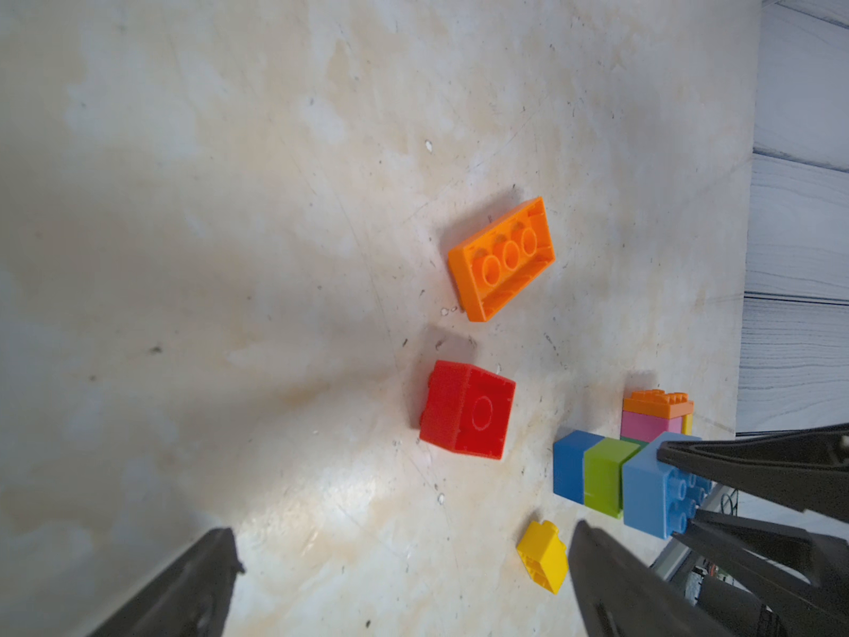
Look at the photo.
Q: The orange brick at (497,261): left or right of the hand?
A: right
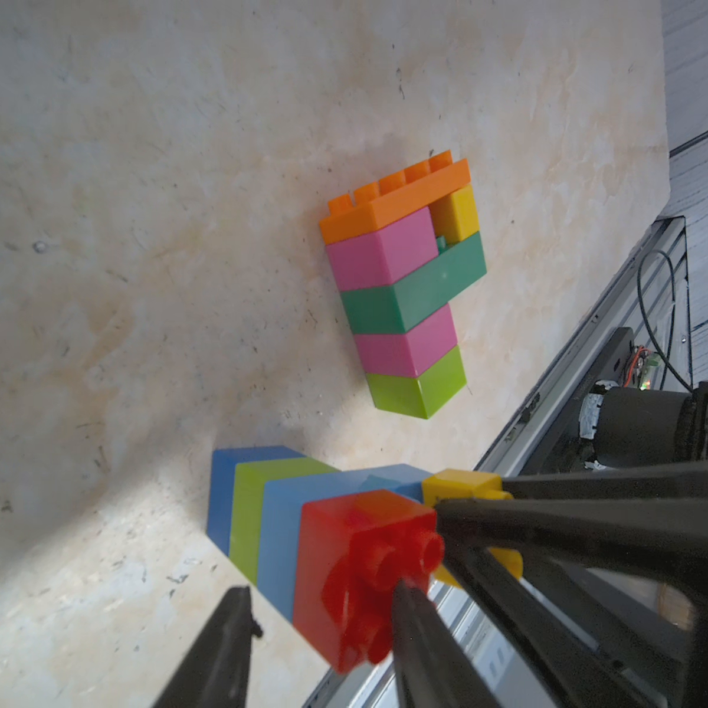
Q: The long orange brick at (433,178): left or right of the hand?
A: right
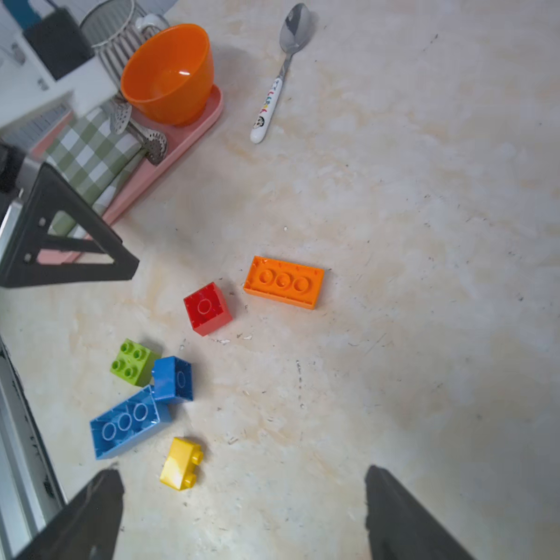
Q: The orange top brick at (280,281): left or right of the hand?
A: right
